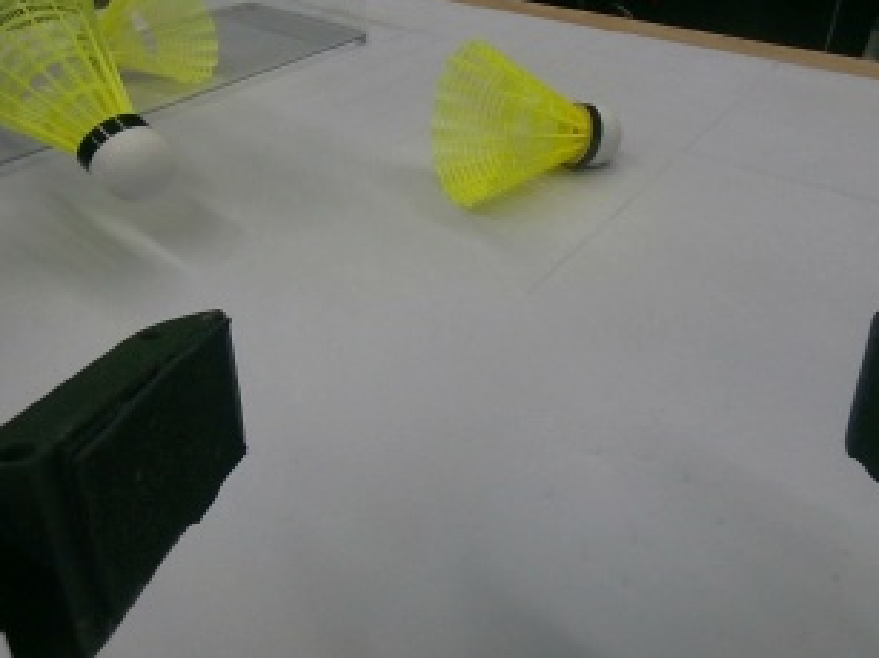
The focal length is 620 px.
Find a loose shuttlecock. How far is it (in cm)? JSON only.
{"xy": [516, 121], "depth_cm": 25.5}
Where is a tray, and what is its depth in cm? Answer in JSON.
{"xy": [273, 35], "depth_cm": 37.7}
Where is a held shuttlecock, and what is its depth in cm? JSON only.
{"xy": [41, 90], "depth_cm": 20.1}
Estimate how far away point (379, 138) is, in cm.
31.2
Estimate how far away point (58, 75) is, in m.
0.200
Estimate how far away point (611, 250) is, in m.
0.237
